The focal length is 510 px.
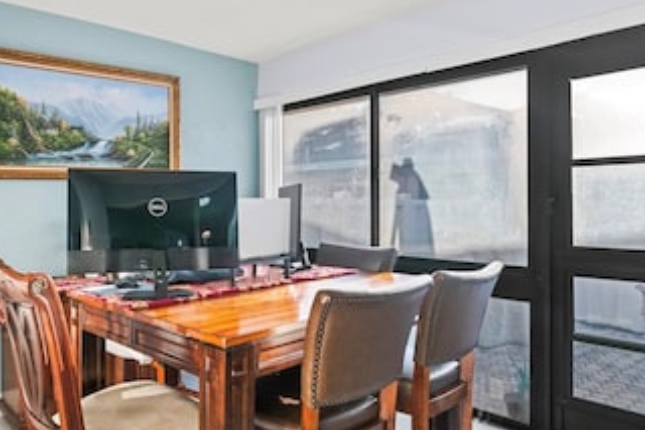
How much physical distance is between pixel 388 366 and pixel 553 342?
5.70 ft

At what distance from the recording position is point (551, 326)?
3.04 meters

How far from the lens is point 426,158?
11.9 feet

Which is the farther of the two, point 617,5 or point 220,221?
point 617,5

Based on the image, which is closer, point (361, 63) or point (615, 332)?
point (615, 332)

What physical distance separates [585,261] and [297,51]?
2547mm

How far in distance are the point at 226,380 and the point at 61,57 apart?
8.91 ft

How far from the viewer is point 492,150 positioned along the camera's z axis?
3302 millimetres

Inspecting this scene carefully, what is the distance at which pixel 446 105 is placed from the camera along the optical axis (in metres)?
3.53

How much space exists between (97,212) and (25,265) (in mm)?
1589

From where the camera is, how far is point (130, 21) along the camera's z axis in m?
3.28

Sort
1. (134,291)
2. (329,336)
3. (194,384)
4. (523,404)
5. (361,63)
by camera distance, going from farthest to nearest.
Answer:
(361,63)
(523,404)
(194,384)
(134,291)
(329,336)

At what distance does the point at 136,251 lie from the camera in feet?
6.19

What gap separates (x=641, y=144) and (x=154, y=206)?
7.81 feet

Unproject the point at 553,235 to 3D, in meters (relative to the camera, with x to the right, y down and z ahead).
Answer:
(1.19, 0.11, 3.04)

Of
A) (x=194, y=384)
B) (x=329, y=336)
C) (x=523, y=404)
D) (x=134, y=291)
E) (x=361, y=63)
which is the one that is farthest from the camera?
(x=361, y=63)

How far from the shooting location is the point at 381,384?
1.64 metres

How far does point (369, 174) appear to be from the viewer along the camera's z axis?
3.93 m

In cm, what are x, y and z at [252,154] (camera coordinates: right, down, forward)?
(-65, -54, 453)

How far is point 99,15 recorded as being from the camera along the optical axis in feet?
10.3

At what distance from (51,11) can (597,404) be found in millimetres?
3832

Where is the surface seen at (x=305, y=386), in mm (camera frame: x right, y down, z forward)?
(-61, 471, 1434)

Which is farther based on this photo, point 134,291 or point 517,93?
point 517,93
